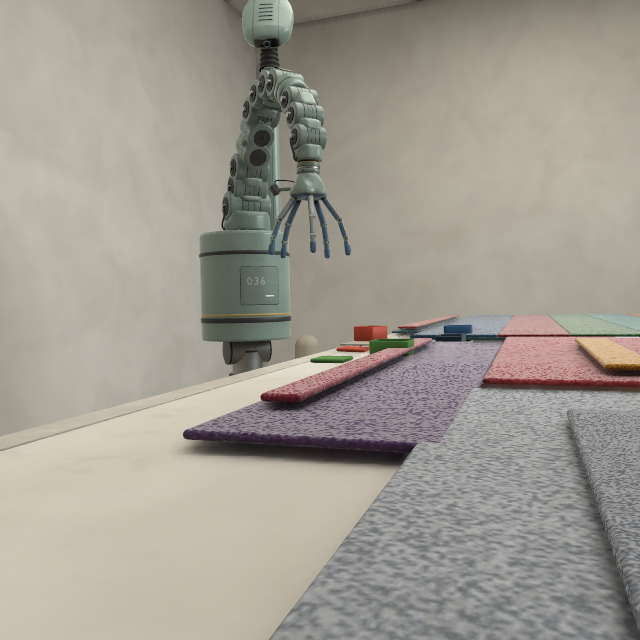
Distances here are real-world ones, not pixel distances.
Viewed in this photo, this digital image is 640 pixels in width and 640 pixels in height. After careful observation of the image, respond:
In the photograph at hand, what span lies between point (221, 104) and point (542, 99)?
7.089ft

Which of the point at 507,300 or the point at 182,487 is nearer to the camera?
the point at 182,487

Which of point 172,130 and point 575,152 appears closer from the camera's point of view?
point 172,130

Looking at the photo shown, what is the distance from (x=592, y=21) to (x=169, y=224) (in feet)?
9.853

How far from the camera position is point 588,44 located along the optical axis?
12.931 feet

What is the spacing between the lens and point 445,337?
1400mm

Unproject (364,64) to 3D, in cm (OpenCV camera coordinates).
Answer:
(32.4, -186.2, 442.4)

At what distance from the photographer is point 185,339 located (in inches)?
145.41

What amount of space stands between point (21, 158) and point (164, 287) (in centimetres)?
114.1

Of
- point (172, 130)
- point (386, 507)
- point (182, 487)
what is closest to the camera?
point (386, 507)

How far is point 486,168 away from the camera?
4.173 meters

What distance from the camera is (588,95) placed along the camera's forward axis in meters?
3.952

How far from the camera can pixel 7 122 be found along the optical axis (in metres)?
2.443

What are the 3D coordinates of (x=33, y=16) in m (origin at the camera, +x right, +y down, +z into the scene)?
(-1.217, -1.289, 2.578)

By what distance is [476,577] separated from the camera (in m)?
0.208

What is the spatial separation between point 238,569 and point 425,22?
182.88 inches

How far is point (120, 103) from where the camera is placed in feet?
10.254

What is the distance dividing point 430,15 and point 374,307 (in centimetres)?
208.9

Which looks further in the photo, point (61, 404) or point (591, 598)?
point (61, 404)

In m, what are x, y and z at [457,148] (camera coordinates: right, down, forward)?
(0.958, -1.196, 4.232)

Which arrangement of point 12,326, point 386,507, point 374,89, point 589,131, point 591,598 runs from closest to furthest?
point 591,598, point 386,507, point 12,326, point 589,131, point 374,89

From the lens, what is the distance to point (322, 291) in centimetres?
458.9

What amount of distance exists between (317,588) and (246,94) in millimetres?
4717
